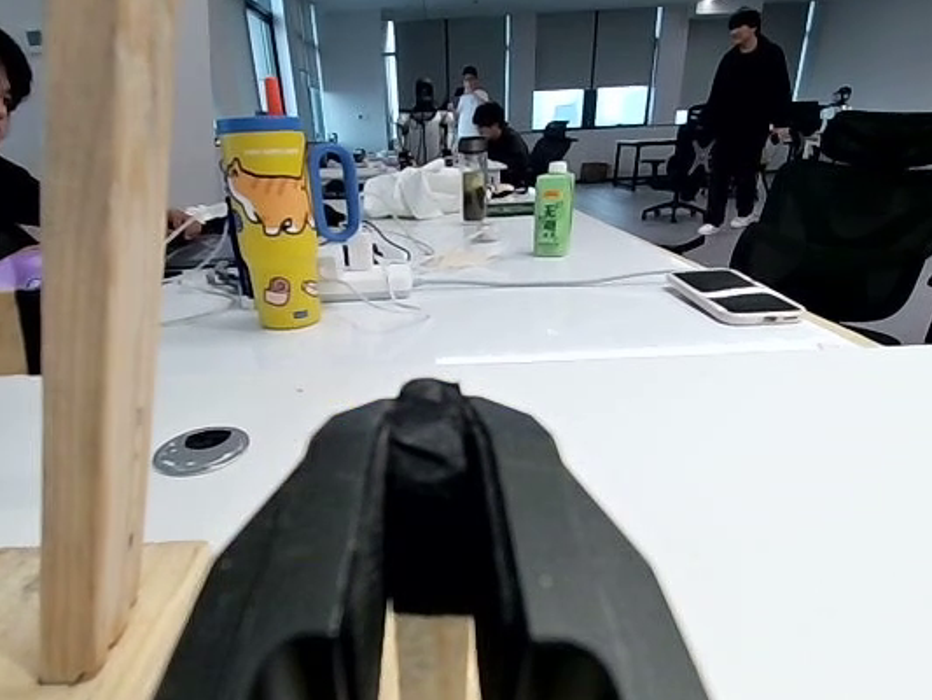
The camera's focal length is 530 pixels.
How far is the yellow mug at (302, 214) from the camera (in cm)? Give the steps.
True size ≈ 13.2 cm
Endpoints: (238, 228), (360, 203)
Size in pixels = sqrt((360 - 238)^2 + (228 - 203)^2) = 125 px
Depth = focal length * true size / size in pixels = 530 * 13.2 / 125 = 56.0 cm
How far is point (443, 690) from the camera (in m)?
0.09
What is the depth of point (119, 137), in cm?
12.7
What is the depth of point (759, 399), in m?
0.36
